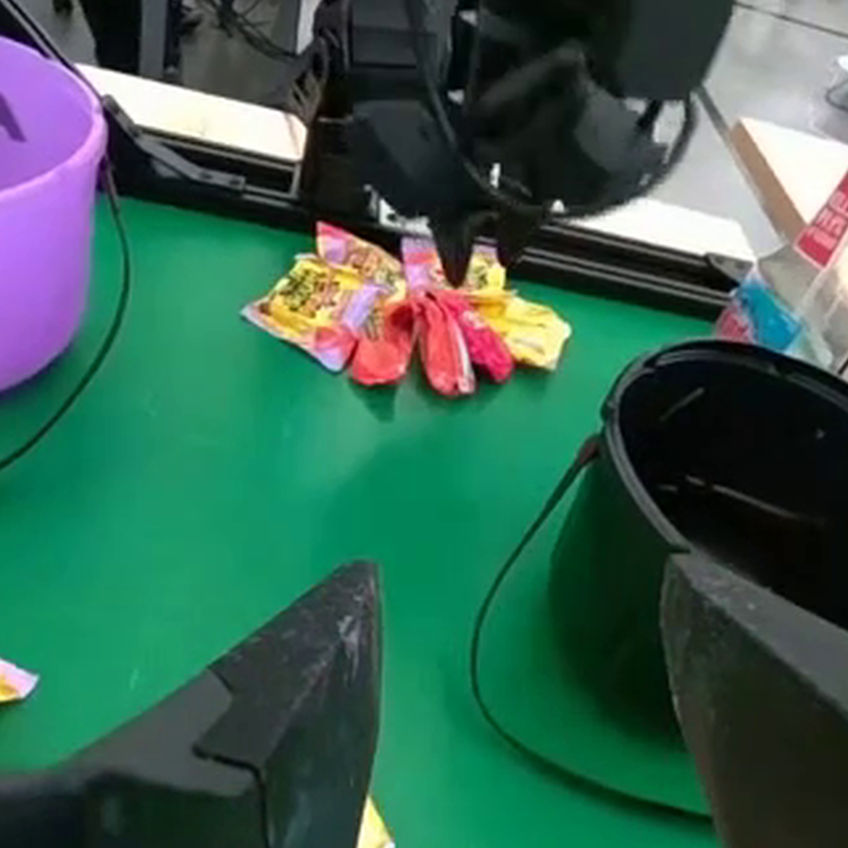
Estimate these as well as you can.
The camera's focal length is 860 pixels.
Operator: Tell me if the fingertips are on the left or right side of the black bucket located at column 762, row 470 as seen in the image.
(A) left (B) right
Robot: (A)
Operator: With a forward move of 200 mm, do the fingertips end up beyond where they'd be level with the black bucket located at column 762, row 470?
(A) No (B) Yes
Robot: (A)
